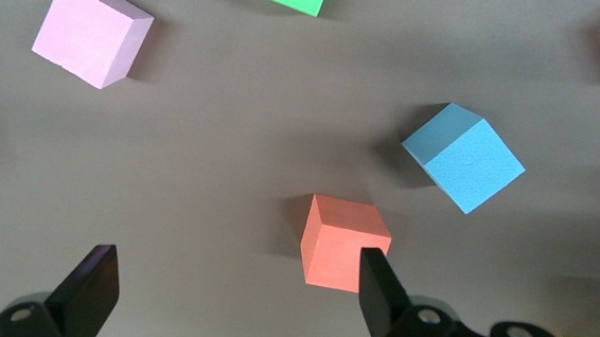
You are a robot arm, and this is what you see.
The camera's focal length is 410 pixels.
Forward distance along the gripper's axis, fingertips to the blue block at pixel (x=457, y=147)?
6.6 inches.

Report the depth value at the orange block at pixel (x=341, y=227).
13.8 inches.

Left or right of the claw is the orange block at pixel (x=341, y=227)?
Right.

up or down in the cam view to aim at the blue block at pixel (x=457, y=147)
Up.

